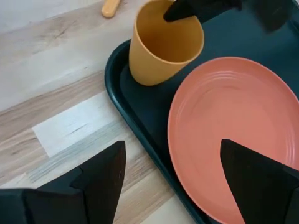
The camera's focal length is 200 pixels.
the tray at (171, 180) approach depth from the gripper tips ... 12.3cm.
